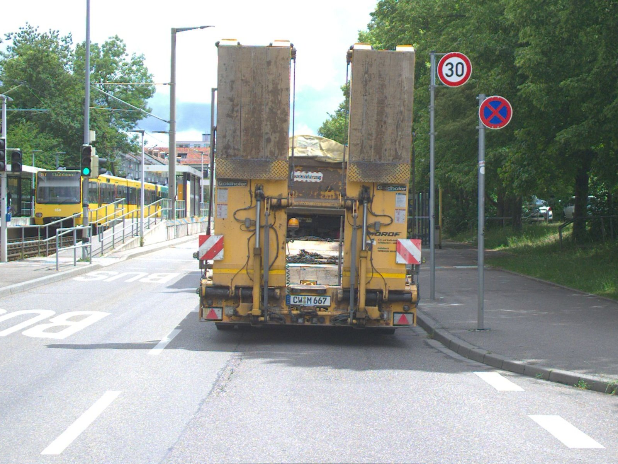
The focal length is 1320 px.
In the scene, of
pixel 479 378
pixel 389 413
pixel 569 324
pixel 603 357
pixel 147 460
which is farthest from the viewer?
pixel 569 324

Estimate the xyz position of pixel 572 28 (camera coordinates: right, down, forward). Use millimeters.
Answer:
(3882, -2975, 19476)

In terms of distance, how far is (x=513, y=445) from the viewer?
9.07m

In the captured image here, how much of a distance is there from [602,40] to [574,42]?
2.89 m

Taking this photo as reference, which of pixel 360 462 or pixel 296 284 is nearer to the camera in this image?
pixel 360 462

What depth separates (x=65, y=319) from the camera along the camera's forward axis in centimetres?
1818

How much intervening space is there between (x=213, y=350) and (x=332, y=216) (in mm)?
10731

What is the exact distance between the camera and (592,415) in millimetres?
10584

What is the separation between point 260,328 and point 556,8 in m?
6.45

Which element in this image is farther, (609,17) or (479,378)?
(609,17)

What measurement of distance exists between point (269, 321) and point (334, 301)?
2.59 ft

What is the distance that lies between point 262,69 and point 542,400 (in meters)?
4.86

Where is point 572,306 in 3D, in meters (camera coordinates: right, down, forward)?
(4.26, 1.19, 21.44)

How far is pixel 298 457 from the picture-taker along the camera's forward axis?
8.48 meters

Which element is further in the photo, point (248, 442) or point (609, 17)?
point (609, 17)

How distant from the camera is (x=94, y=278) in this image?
2803 centimetres

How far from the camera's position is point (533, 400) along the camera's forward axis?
37.6 ft

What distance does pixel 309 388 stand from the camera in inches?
470

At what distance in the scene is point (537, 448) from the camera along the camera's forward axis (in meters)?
8.94

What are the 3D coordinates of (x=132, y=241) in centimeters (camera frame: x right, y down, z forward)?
(-574, 30, 4314)

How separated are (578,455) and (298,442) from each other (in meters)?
1.88

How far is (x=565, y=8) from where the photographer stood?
17.6 meters

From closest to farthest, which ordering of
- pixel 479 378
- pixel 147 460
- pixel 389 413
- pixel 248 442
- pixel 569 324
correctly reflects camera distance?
pixel 147 460
pixel 248 442
pixel 389 413
pixel 479 378
pixel 569 324
